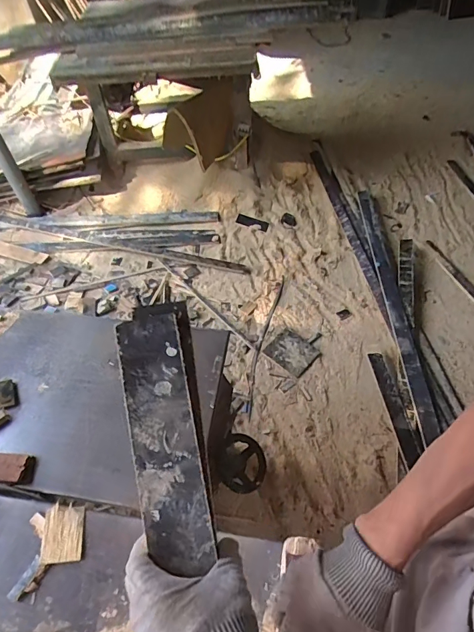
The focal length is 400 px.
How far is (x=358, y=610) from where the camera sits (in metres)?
0.372

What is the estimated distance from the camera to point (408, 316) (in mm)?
1885

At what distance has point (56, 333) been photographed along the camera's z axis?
92.5 cm

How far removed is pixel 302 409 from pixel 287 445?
6.61 inches

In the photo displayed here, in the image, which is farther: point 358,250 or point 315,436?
point 358,250

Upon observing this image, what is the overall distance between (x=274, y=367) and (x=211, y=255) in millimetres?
767

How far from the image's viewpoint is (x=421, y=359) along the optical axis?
1711 millimetres

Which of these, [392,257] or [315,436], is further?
[392,257]

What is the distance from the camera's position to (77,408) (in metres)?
0.808

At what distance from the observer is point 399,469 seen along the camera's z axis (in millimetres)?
1441

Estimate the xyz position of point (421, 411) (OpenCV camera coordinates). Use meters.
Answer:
(0.702, 0.364, 1.536)

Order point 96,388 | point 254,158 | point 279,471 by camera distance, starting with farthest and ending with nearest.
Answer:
point 254,158 > point 279,471 > point 96,388

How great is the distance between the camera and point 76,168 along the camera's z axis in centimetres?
207.9

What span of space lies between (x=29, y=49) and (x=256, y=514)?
1.862m

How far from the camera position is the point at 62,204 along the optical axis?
2175 millimetres

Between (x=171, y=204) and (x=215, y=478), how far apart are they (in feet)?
5.940

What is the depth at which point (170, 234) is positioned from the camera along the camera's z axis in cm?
222.4

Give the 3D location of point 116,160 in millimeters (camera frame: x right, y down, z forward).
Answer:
(-650, -837, 2178)

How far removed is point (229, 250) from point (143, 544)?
6.282 feet

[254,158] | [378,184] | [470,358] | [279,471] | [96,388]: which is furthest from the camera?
[378,184]

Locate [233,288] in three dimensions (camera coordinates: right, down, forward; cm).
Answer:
(-1.8, -13.8, 201.3)

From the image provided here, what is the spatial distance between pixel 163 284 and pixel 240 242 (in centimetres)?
52.6

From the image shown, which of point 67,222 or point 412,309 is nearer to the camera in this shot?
point 412,309
